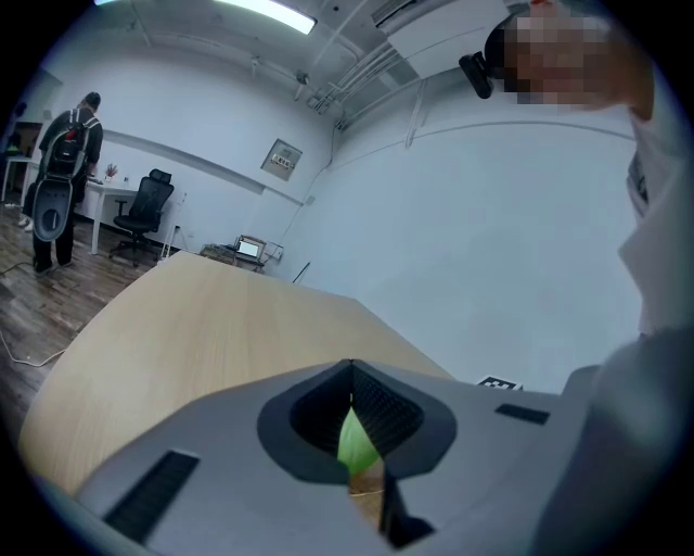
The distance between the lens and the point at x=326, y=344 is 43 centimetres.
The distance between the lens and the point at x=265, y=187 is 209 centimetres.
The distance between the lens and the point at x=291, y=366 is 30 centimetres.
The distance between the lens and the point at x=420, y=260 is 84 centimetres.
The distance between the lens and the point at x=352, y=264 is 125 centimetres.
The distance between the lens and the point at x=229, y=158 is 165 centimetres.
